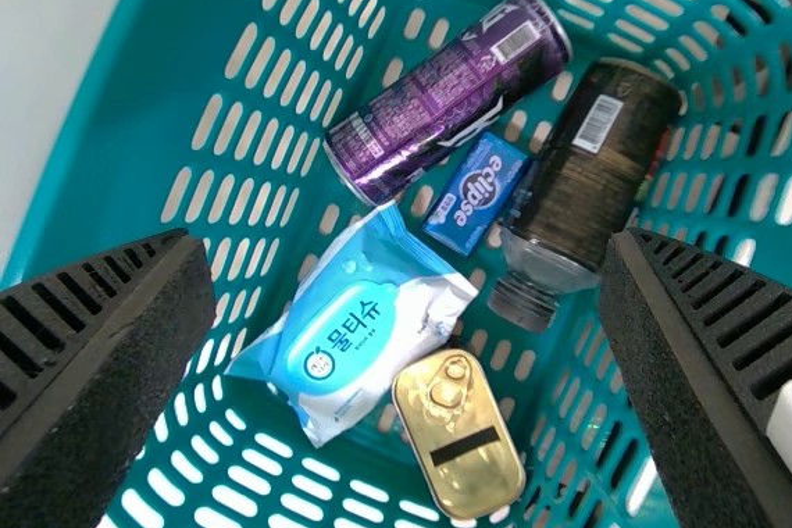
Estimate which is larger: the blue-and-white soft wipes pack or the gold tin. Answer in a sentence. The blue-and-white soft wipes pack comes out bigger.
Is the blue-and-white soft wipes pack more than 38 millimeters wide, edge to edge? yes
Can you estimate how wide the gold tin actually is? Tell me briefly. Best guess: 56 millimeters.
